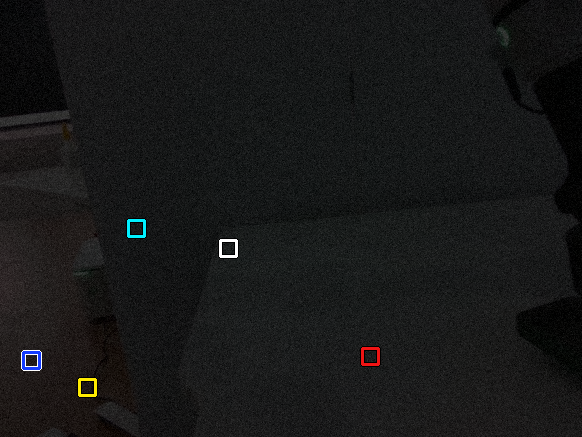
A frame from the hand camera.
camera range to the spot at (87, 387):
1.93 m
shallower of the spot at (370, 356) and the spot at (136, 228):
the spot at (370, 356)
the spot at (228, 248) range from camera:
0.73 m
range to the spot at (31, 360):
2.12 m
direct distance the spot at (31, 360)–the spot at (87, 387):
0.35 m
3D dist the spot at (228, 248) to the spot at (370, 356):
0.31 m
